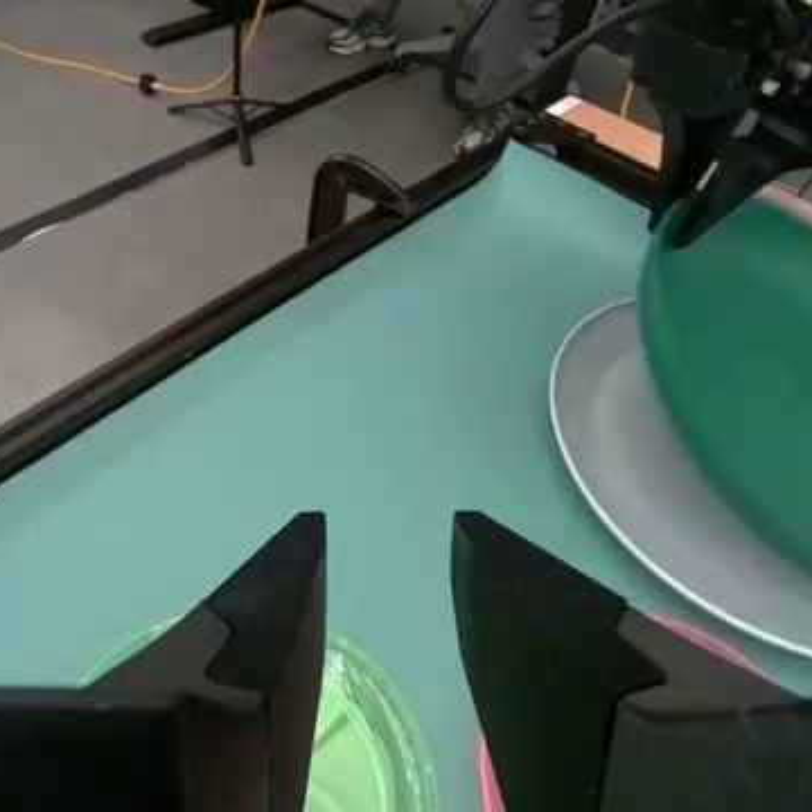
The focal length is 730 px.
**Question:** sideways move needed to align with the pale blue plate at (598, 440)? Use centimetres.
**Answer:** right by 14.9 cm

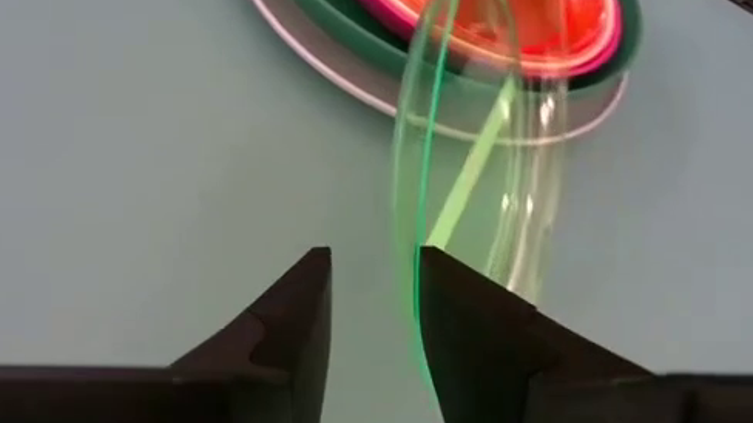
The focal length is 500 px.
**Question:** sideways move needed to align with the pink plate at (582, 11)? Use centimetres.
**Answer:** right by 13.9 cm

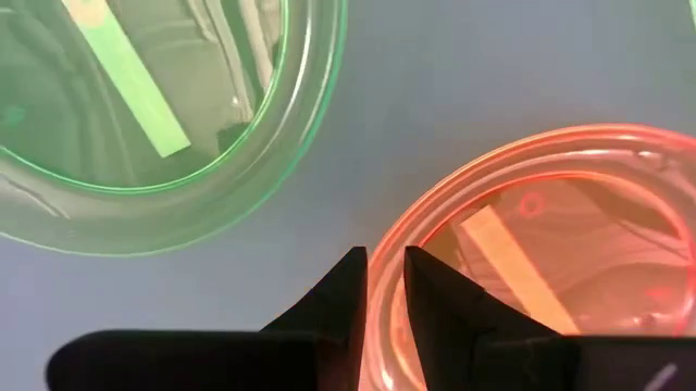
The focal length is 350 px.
**Question:** sideways move needed to align with the orange plate at (566, 217)? Use centimetres.
**Answer:** right by 6.7 cm

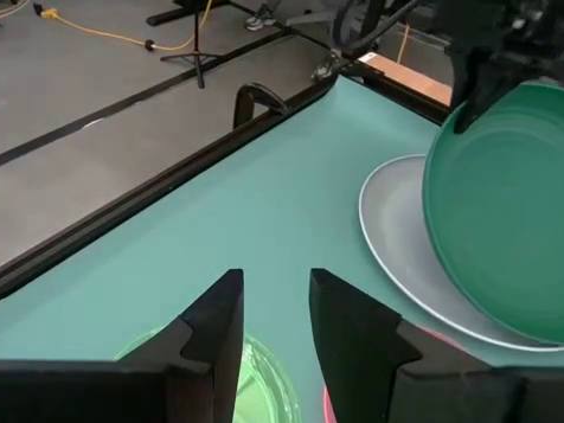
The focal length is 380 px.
**Question:** sideways move needed to align with the pale blue plate at (389, 242)? Use centimetres.
**Answer:** right by 14.9 cm

